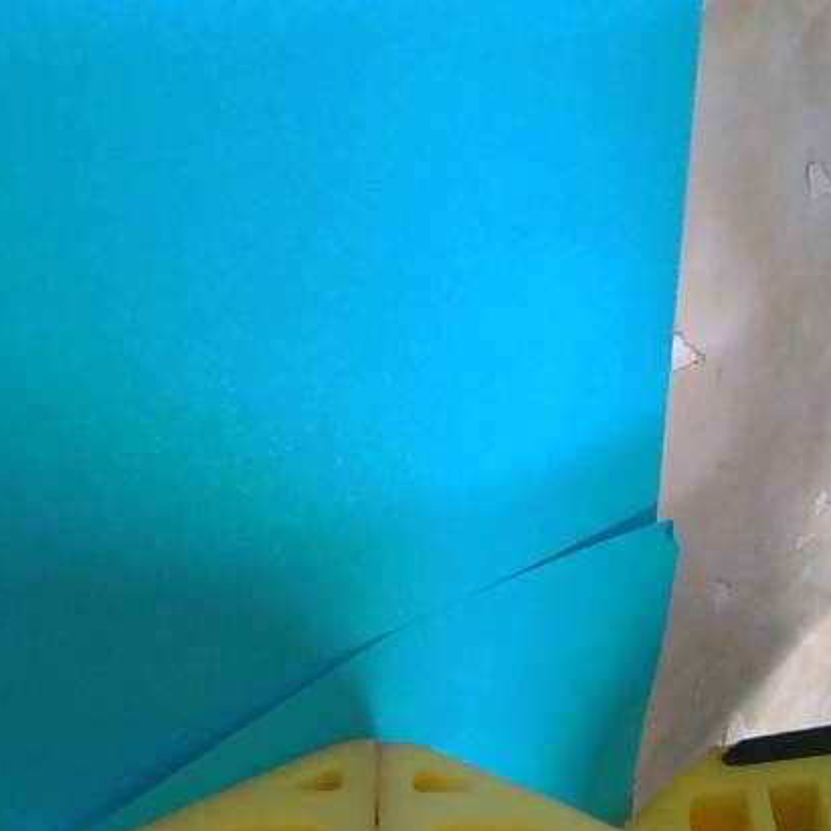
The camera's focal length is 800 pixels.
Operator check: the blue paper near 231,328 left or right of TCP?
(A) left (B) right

(A) left

